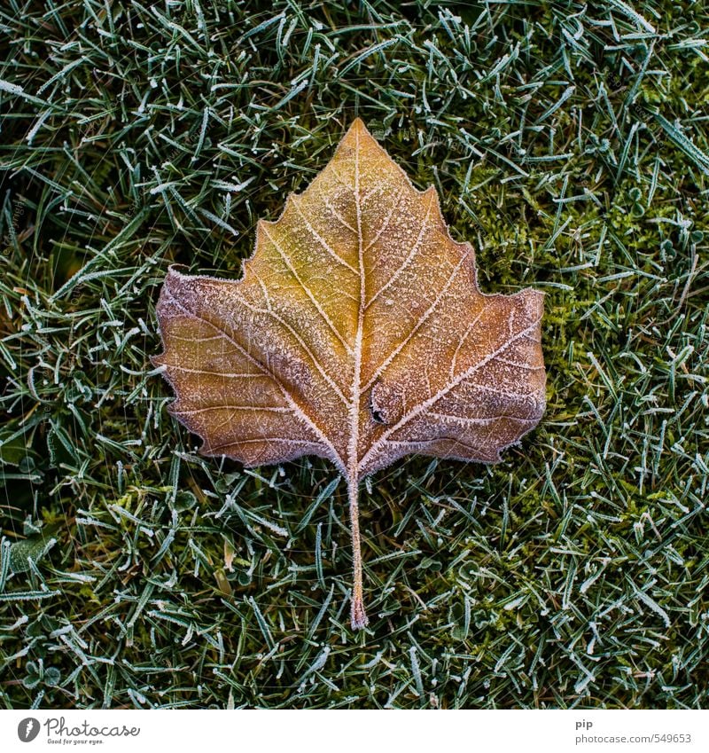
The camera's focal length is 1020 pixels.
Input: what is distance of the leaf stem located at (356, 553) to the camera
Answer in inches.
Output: Approx. 14.2in
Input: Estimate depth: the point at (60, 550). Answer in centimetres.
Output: Approx. 38.2cm
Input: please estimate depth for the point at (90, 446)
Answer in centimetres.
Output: Approx. 38.2cm
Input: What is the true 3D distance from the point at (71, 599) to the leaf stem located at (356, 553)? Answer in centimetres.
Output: Approx. 11.1cm
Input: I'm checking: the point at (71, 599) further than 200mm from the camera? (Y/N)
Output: Y
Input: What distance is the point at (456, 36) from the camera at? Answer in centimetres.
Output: Approx. 38.7cm
